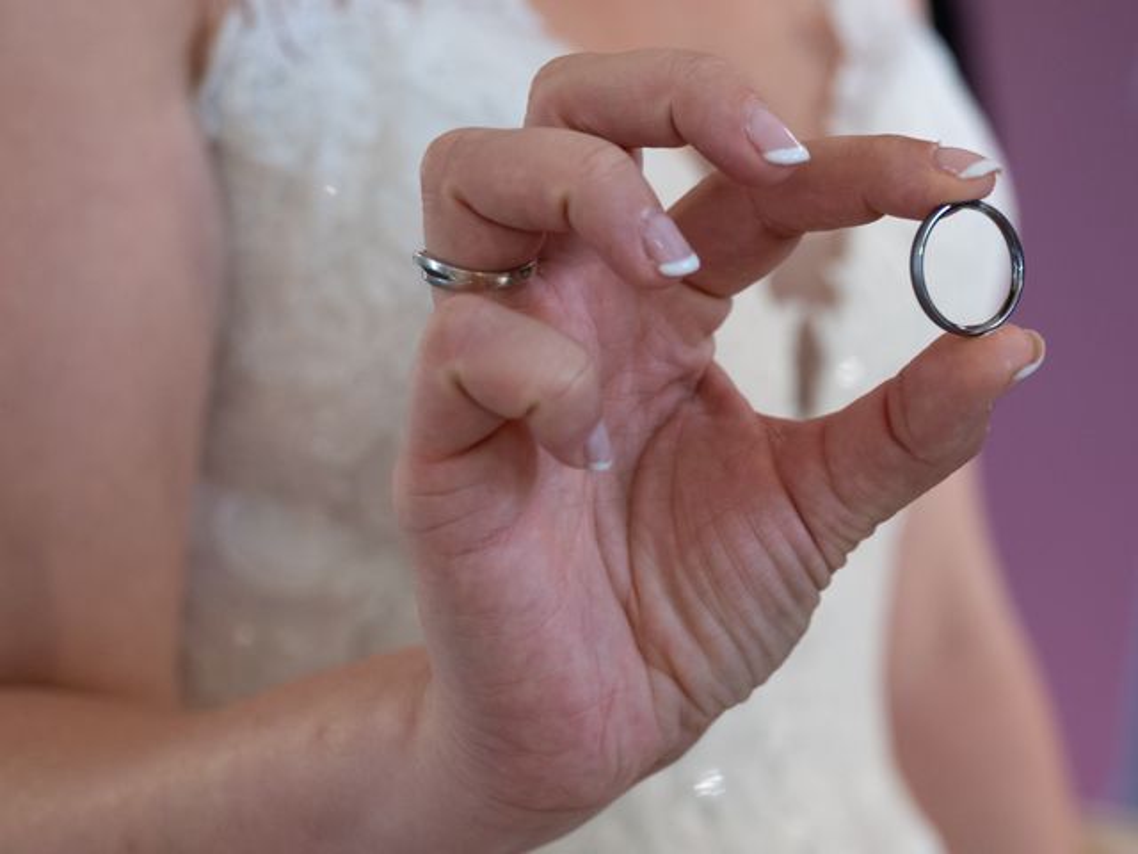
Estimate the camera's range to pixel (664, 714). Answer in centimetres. 33.4
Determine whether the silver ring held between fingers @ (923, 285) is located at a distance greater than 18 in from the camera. no
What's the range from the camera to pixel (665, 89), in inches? 11.9
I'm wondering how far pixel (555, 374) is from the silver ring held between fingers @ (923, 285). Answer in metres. 0.068
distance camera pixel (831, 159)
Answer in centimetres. 31.7
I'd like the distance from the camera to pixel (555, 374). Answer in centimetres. 28.4
